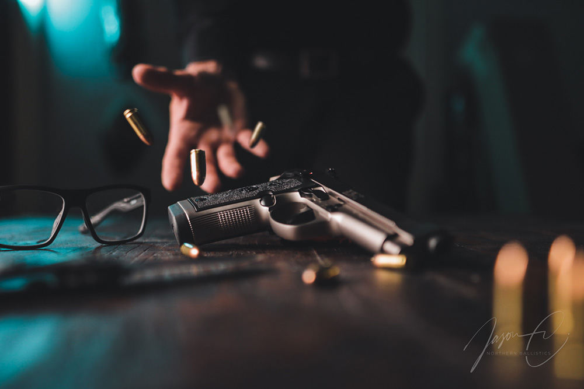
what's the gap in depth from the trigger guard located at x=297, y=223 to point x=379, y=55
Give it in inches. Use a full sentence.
Relative to the camera, point x=379, y=55 is deeper than the trigger guard located at x=297, y=223 by 8.4 inches.
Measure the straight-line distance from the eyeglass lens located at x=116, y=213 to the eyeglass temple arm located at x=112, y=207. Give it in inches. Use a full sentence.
The estimated distance from the eyeglass temple arm located at x=112, y=207 to the eyeglass lens located at x=116, y=213 is 0.3 inches.
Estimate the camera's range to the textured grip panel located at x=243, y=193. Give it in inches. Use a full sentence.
The textured grip panel located at x=243, y=193 has a depth from the camera of 12.2 inches.
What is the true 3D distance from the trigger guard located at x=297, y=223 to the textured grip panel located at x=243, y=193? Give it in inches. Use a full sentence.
Going straight from the trigger guard located at x=297, y=223 to the textured grip panel located at x=243, y=193 covers 1.9 inches.
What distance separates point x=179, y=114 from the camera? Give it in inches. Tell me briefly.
Along the camera's viewing axis, point x=179, y=114 is 16.5 inches out.
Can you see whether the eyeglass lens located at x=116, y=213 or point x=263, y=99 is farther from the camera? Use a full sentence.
Between the eyeglass lens located at x=116, y=213 and point x=263, y=99, the one lying at greater depth is point x=263, y=99.
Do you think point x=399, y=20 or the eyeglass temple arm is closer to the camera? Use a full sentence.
Checking point x=399, y=20 against the eyeglass temple arm, the one with less depth is the eyeglass temple arm.
